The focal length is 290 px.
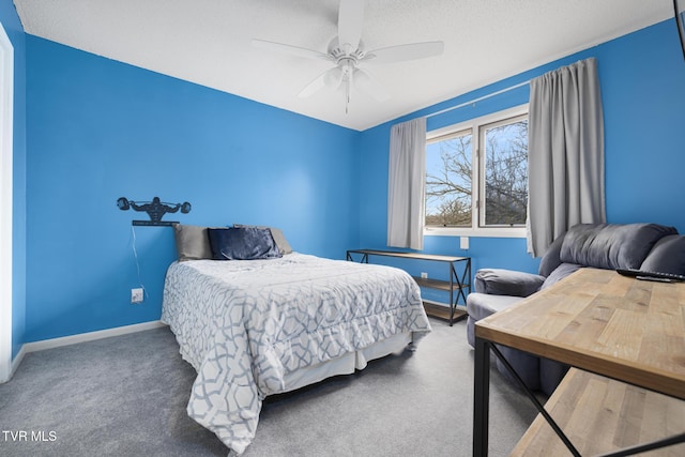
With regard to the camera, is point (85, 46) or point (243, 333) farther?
point (85, 46)

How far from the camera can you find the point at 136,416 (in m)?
1.48

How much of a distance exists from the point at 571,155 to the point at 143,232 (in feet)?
12.8

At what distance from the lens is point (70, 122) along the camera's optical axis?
246 centimetres

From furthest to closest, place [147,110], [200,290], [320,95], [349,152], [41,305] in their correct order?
[349,152]
[320,95]
[147,110]
[41,305]
[200,290]

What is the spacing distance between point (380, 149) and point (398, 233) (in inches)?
52.9

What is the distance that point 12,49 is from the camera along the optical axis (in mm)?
1929

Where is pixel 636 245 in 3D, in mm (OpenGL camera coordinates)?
(1723, -100, -1701)

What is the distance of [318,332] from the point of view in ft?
5.53

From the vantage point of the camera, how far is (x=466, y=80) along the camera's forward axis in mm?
3010

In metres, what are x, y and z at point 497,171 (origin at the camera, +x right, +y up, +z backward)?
(1.69, 0.62, -3.17)

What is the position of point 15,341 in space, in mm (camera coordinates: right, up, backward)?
(-2292, -795, -2033)

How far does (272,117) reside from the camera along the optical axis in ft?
12.1

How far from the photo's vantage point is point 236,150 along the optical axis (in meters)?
3.37

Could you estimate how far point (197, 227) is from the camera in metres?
2.96

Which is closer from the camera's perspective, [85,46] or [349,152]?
[85,46]

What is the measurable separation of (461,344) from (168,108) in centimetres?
357

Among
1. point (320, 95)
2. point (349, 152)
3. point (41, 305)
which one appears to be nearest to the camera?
point (41, 305)

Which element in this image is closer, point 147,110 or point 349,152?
point 147,110

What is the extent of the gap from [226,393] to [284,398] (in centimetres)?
47

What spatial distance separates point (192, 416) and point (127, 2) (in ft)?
8.62

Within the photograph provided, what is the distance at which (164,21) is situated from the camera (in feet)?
7.19

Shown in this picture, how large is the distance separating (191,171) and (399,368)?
2.75 metres
